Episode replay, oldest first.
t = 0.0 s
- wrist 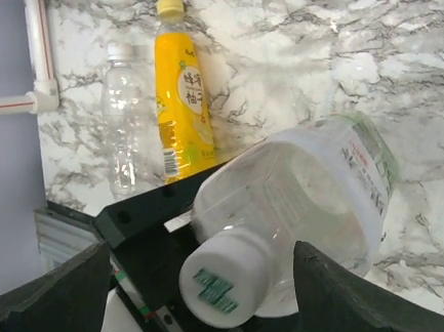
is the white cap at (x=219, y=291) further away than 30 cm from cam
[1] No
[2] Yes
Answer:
1
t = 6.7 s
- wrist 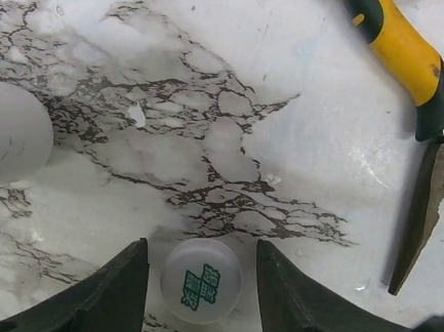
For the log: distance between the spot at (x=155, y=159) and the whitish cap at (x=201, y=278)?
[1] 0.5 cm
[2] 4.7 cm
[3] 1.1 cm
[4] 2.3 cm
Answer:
2
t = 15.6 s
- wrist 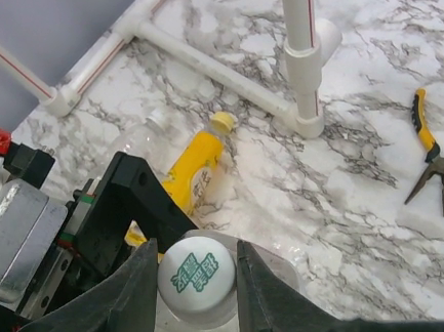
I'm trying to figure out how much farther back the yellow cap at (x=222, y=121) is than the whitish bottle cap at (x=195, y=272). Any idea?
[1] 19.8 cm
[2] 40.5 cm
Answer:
2
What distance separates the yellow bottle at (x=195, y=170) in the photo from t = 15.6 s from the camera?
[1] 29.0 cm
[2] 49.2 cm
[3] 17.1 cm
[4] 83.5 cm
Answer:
2
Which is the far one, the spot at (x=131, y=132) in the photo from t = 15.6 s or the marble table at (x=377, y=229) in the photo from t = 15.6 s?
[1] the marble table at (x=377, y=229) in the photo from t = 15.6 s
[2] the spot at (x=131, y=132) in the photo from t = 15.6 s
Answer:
2
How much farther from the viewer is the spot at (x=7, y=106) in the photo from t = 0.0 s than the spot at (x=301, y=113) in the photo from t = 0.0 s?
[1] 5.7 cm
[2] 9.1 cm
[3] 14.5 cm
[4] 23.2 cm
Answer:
3
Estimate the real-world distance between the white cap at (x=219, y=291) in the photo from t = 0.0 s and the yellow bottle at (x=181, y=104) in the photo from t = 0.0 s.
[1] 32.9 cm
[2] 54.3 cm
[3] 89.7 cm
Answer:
1
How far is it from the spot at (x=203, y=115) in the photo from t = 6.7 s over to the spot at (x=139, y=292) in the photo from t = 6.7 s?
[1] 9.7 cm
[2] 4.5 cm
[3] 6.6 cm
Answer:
3
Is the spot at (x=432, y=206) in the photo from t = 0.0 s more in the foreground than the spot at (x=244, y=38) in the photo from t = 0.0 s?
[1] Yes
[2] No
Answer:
1
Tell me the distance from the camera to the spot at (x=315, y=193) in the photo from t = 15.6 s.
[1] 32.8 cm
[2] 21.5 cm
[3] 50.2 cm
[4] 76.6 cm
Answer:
3
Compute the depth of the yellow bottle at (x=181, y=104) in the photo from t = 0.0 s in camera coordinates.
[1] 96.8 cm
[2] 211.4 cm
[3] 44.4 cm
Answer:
3
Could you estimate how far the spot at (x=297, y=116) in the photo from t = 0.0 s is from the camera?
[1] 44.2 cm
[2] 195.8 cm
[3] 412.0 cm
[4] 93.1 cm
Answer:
1
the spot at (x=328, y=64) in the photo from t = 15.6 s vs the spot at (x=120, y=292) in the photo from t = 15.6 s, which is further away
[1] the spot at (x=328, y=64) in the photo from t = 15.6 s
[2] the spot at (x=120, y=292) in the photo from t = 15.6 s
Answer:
1
